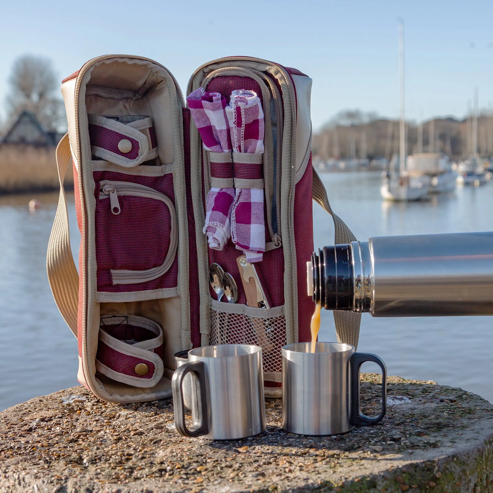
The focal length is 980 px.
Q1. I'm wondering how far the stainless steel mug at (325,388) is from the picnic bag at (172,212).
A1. The 3D distance between the picnic bag at (172,212) and the stainless steel mug at (325,388) comes to 293 millimeters.

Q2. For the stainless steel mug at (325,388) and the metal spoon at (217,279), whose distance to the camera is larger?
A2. As for the stainless steel mug at (325,388) and the metal spoon at (217,279), the farther away is the metal spoon.

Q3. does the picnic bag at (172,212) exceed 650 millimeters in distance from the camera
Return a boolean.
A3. True

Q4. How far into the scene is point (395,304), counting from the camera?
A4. In this image, the depth of point (395,304) is roughly 846 millimeters.

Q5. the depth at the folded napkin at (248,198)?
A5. From the viewpoint of this photo, the folded napkin at (248,198) is 1033 millimeters away.

